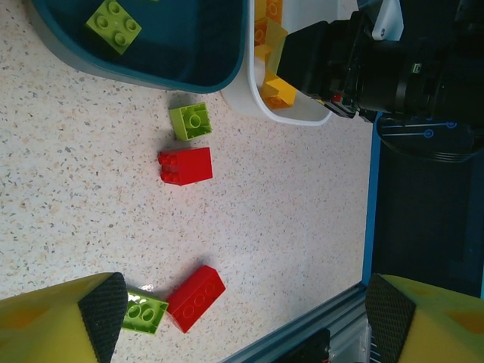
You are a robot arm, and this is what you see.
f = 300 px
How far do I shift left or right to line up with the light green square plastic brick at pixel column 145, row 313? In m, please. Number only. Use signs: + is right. -0.097
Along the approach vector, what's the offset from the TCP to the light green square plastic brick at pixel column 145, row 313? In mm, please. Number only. 125
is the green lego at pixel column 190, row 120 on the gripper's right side No.
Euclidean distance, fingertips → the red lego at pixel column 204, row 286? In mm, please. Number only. 237
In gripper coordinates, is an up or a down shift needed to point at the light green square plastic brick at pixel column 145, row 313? down
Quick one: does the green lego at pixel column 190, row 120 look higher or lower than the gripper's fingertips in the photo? Higher.
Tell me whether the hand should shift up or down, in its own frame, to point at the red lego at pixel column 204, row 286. down
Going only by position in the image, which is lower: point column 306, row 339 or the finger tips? Point column 306, row 339.
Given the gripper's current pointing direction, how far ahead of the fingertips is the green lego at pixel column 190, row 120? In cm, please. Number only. 22.3
